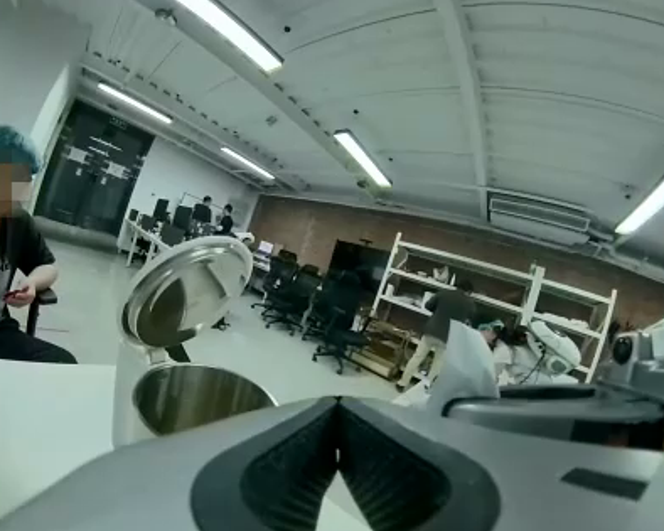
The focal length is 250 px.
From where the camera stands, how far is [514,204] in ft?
9.141

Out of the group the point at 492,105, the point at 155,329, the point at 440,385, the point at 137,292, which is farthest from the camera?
the point at 492,105

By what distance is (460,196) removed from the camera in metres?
3.595

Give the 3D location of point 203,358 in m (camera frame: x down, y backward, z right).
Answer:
(0.846, -2.115, -1.188)

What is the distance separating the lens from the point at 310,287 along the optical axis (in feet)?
13.512

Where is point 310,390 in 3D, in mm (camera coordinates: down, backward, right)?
(1194, -2273, -204)

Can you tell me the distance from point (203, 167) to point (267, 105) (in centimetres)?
237.4

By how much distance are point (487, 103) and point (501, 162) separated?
36.86 inches

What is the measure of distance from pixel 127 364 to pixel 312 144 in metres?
3.984

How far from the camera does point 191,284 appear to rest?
18.8 cm

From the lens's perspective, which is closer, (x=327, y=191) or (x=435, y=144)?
(x=435, y=144)

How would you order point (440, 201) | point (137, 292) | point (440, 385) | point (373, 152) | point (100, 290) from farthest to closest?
point (440, 201), point (373, 152), point (100, 290), point (137, 292), point (440, 385)

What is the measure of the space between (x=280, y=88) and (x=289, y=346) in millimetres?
3136

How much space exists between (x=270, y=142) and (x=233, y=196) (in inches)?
61.97

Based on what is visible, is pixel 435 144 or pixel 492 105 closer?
pixel 492 105

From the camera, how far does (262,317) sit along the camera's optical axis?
4.070 metres

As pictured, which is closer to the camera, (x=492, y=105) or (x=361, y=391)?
(x=492, y=105)

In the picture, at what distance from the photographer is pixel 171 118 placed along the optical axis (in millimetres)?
3125

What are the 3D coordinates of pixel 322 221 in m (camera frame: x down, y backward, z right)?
(-0.866, -4.969, -0.184)

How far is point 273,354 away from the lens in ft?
9.108

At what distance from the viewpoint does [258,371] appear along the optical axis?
2.269 m

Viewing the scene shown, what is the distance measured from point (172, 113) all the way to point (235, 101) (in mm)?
1216

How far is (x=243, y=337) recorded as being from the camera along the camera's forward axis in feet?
9.629
